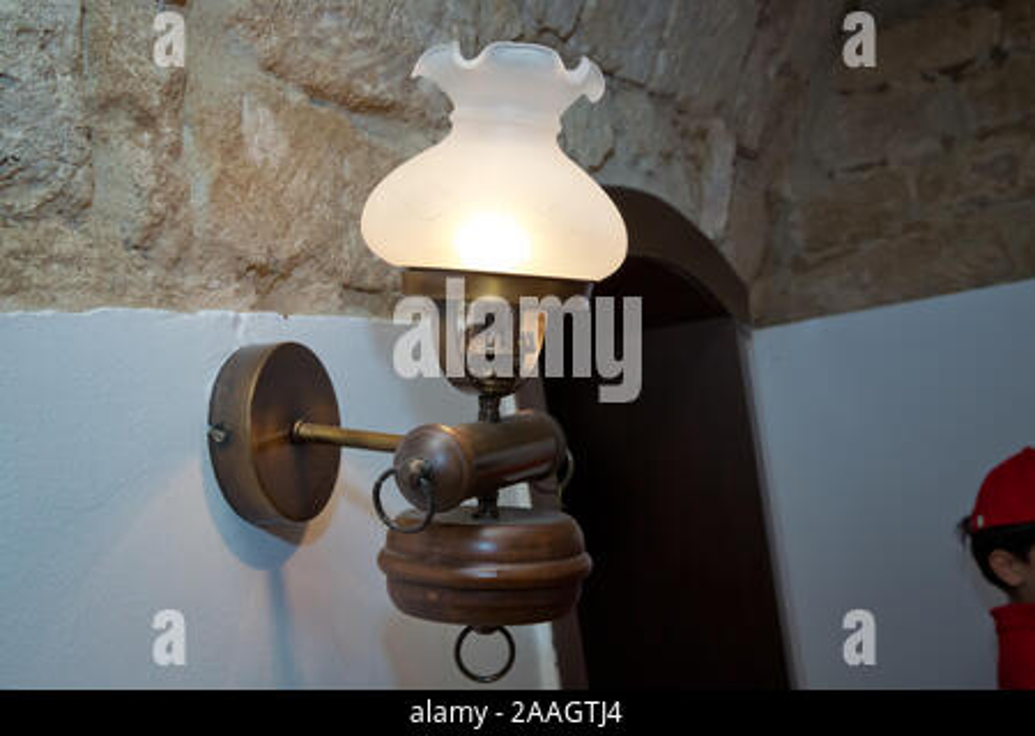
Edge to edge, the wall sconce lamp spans 0.184 m.
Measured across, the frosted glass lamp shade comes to 0.133 m.
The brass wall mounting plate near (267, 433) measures 0.111 m across.
